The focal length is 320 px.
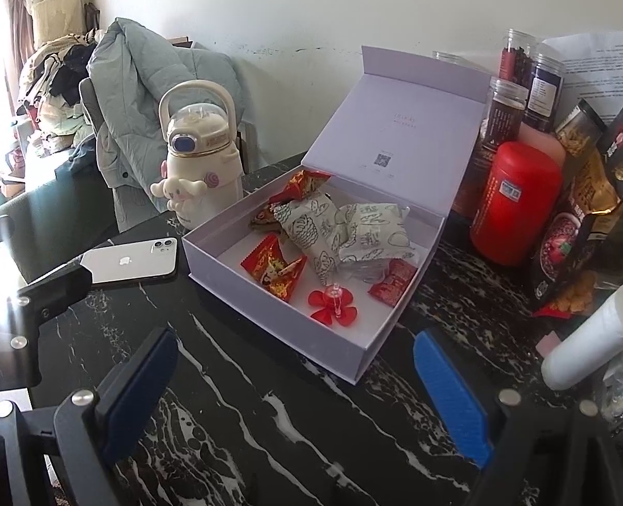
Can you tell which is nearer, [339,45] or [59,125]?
[339,45]

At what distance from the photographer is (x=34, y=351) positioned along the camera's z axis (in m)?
0.08

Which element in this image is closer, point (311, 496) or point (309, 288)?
point (311, 496)

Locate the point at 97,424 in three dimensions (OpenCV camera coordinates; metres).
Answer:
(-0.054, 0.045, 0.060)

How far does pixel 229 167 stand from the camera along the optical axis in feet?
1.21

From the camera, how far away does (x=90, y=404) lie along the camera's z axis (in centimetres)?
6.3

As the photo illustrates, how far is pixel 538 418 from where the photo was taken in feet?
0.20

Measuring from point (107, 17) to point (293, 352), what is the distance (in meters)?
2.81

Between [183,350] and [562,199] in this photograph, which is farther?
[562,199]

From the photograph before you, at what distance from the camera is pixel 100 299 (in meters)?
0.32

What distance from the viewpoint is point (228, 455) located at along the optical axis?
214mm

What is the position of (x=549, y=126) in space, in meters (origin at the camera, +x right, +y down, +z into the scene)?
(0.372, -0.190, 0.360)

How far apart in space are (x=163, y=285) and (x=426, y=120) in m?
0.43

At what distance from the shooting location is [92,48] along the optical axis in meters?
1.49

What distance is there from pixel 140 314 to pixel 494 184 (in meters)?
0.46

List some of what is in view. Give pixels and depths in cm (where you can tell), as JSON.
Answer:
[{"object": "red canister", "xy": [515, 205], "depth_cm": 33.5}, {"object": "white roll", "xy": [596, 335]}, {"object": "open lilac gift box", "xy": [277, 323], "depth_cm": 29.3}, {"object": "cream cartoon kettle bottle", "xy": [198, 158], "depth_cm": 34.1}, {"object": "white phone", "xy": [131, 262], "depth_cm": 36.2}]

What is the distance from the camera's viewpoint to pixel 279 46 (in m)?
0.76

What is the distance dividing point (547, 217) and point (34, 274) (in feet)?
4.67
